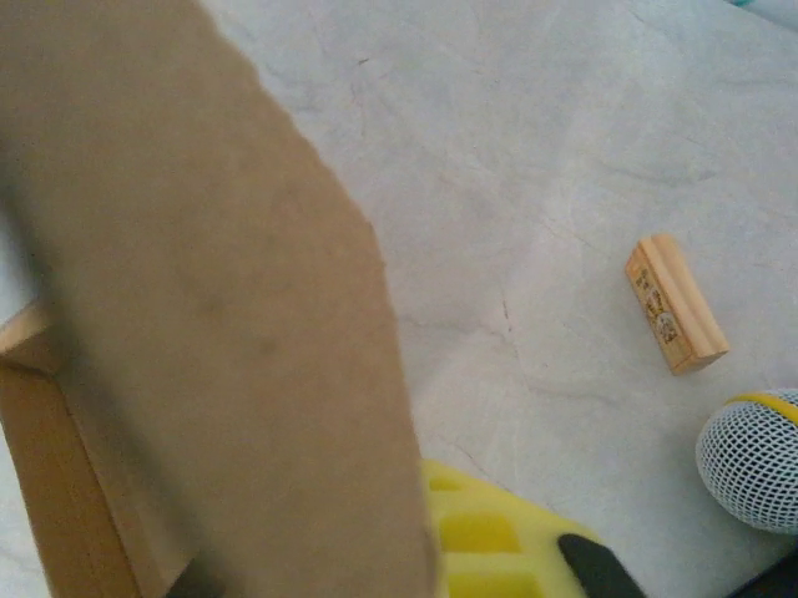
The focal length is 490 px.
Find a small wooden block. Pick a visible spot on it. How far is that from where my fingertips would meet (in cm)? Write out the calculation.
Where the fingertips would meet: at (401, 485), depth: about 9.3 cm
Small wooden block: at (673, 304), depth: about 21.2 cm
Ahead = object depth - fingertip depth = 21.2 - 9.3 = 11.9 cm
Right of the fingertips: about 12.1 cm
Down from the fingertips: about -3.3 cm
Distance = sqrt(ahead^2 + right^2 + down^2) = sqrt(11.9^2 + 12.1^2 + (-3.3)^2) = 17.3 cm
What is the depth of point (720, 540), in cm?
19.9
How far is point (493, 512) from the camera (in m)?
0.07
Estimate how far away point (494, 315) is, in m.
0.25
